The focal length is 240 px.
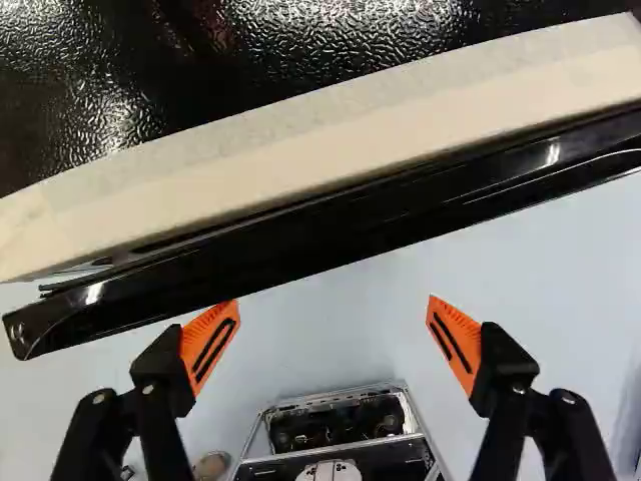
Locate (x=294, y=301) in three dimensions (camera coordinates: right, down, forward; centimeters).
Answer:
(-13.7, 19.6, 94.8)

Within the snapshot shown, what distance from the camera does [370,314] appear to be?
94.6cm

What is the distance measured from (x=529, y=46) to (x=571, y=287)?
1.19m

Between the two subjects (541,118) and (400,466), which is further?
(400,466)

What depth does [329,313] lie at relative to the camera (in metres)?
0.95

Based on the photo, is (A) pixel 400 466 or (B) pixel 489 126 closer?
(B) pixel 489 126

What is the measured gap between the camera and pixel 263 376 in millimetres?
962

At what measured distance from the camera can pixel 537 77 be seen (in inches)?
4.99

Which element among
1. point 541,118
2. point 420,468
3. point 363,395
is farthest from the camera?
point 363,395

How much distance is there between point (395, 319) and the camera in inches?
37.17

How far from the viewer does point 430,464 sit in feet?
1.87

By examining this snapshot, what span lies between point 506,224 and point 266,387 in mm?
1152

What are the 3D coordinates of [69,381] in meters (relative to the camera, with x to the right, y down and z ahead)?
(-1.098, 0.547, 0.961)

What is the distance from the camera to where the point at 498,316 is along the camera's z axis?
0.93m

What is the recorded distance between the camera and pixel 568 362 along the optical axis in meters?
0.93

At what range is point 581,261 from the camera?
91.7 centimetres

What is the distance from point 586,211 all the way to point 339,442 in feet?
4.18

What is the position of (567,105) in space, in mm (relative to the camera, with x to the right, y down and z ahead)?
(132, -81, 127)

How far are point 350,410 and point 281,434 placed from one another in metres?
0.26

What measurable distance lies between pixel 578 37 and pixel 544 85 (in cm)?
3.7

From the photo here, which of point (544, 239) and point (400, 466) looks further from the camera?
point (544, 239)

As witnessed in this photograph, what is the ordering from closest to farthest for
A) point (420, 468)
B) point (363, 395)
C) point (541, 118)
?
point (541, 118) → point (420, 468) → point (363, 395)

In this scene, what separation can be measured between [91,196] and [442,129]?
0.20m
